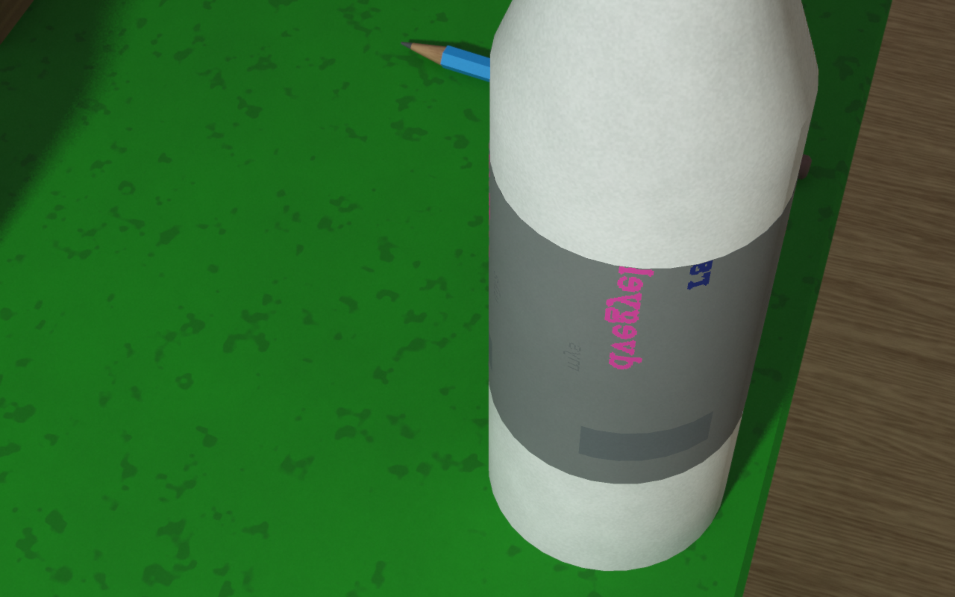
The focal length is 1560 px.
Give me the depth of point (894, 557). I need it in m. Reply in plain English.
The depth of point (894, 557) is 1.082 m.
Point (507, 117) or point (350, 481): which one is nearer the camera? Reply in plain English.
Of the two, point (507, 117) and point (350, 481), the one nearest the camera is point (507, 117).
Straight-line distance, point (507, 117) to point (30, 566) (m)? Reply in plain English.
A straight line from point (507, 117) to point (30, 566) would be 0.179 m long.
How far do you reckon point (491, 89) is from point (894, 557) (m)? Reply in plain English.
The straight-line distance between point (491, 89) and point (894, 557) is 0.874 m.
